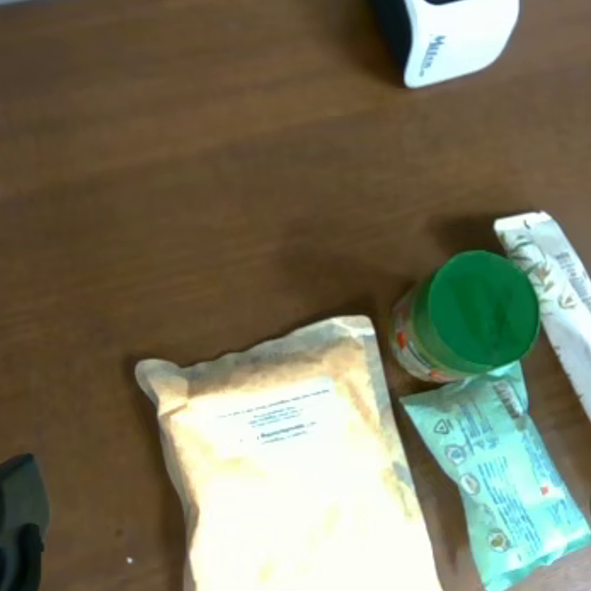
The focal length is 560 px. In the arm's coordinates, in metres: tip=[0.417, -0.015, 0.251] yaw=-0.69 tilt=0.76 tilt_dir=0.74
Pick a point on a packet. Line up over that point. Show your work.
Packet: pixel (281, 445)
Spot straight below the gripper: (265, 462)
Gap right in the picture ~ 0.009 m
Gap up in the picture ~ 0.010 m
Picture right, in the arm's axes = (cos(yaw), sin(yaw)) = (cos(-0.69), sin(-0.69)) = (0.771, -0.637)
Picture up, in the arm's axes = (-sin(yaw), cos(yaw)) = (0.637, 0.771)
Move = gap right * picture right + gap up * picture up = 0.009 * (0.771, -0.637) + 0.010 * (0.637, 0.771) = (0.013, 0.002) m
New position = tip + move = (0.417, -0.015) + (0.013, 0.002) = (0.430, -0.013) m
Distance to move = sqrt(0.013**2 + 0.002**2) = 0.013 m
Lined up already (within 0.02 m)? 0.013 < 0.02, so yes
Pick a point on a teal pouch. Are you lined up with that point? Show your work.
Teal pouch: pixel (528, 527)
Spot straight below the gripper: (265, 462)
Gap right in the picture ~ 0.153 m
Gap up in the picture ~ -0.035 m
Picture right, in the arm's axes = (cos(yaw), sin(yaw)) = (cos(-0.69), sin(-0.69)) = (0.771, -0.637)
Picture up, in the arm's axes = (-sin(yaw), cos(yaw)) = (0.637, 0.771)
Move = gap right * picture right + gap up * picture up = 0.153 * (0.771, -0.637) + (-0.035) * (0.637, 0.771) = (0.096, -0.124) m
New position = tip + move = (0.417, -0.015) + (0.096, -0.124) = (0.513, -0.139) m
Distance to move = sqrt(0.096**2 + (-0.124)**2) = 0.157 m
Lined up (within 0.02 m)? 0.157 >= 0.02, so no
